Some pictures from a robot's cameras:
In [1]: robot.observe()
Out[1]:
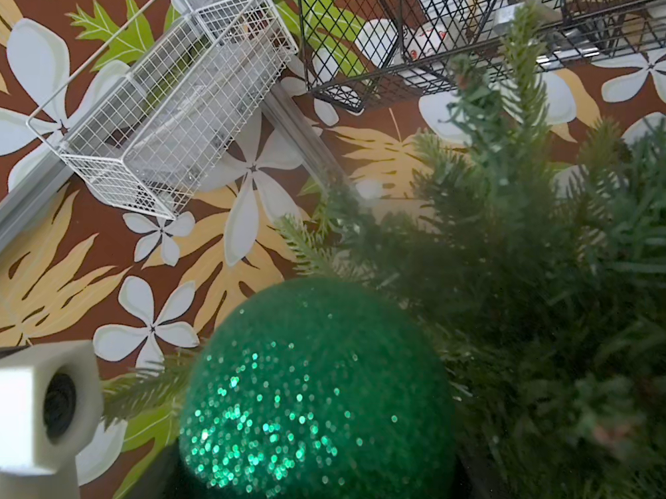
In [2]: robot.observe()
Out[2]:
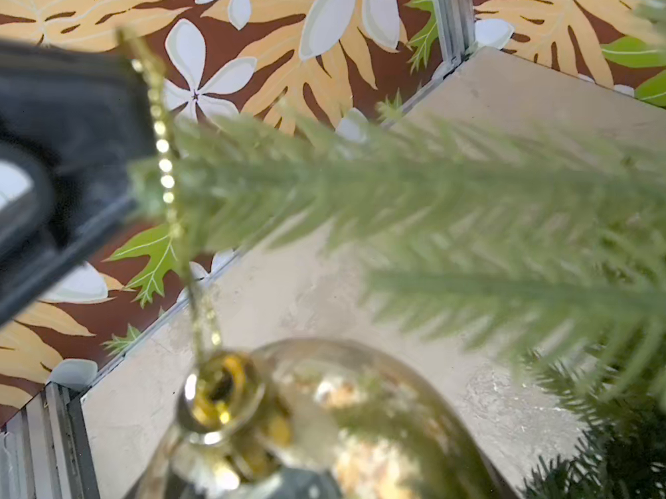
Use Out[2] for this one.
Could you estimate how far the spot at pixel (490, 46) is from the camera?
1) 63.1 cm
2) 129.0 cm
1)

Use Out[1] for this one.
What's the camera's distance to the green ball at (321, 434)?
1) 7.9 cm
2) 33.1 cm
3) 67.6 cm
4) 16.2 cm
1)

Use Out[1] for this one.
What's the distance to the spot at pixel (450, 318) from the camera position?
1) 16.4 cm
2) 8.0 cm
1)

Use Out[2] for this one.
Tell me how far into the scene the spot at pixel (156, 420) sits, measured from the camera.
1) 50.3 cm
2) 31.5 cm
1)

